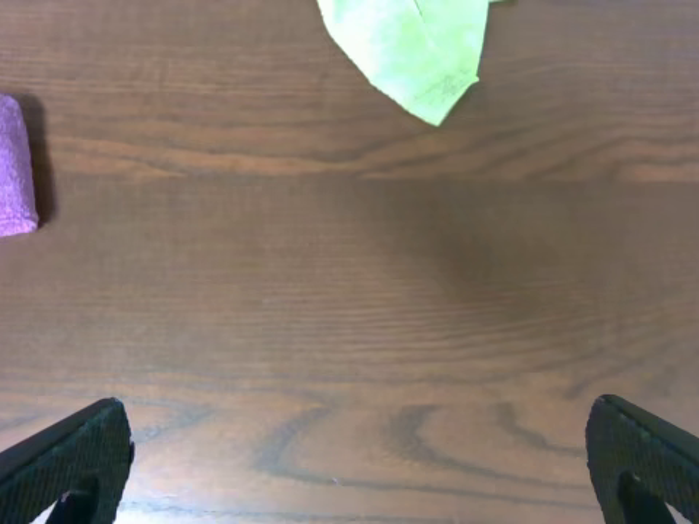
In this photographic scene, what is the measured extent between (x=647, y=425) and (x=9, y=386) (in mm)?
379

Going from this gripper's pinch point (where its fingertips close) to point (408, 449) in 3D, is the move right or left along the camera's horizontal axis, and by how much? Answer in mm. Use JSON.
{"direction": "right", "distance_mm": 41}

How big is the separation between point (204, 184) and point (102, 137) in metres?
0.09

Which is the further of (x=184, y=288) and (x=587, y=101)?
(x=587, y=101)

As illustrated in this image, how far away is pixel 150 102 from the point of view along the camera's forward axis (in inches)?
15.48

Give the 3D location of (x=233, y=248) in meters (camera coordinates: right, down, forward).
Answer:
(-0.089, -0.011, 0.363)

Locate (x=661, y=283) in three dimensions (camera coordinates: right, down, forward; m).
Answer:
(0.255, 0.017, 0.381)

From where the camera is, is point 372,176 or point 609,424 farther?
point 372,176

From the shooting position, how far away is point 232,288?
354mm

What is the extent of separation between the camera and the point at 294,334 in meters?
0.35

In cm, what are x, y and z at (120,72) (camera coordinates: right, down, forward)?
(-19.5, -16.2, 40.0)

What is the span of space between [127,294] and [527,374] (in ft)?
0.99

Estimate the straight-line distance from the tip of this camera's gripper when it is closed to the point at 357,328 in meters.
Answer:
0.26

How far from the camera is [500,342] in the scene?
14.05 inches

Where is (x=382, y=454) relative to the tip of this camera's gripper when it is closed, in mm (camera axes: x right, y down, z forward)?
(23, 100, 234)

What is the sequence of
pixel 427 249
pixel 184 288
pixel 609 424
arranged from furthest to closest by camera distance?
pixel 427 249, pixel 184 288, pixel 609 424

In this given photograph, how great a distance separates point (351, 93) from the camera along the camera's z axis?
41.0 centimetres

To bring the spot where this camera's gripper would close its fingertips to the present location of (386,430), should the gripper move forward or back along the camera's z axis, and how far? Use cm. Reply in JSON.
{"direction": "forward", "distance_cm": 23.9}

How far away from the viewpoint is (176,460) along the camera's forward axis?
1.042 ft

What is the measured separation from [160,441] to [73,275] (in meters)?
0.14

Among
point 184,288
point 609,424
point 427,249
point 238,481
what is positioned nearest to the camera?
point 609,424

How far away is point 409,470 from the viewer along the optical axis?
1.071 feet

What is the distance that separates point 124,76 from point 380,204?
24.4 cm

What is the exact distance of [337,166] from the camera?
0.39 meters

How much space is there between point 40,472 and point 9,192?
1.099 feet

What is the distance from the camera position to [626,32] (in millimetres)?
454

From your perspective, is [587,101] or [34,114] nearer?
[34,114]
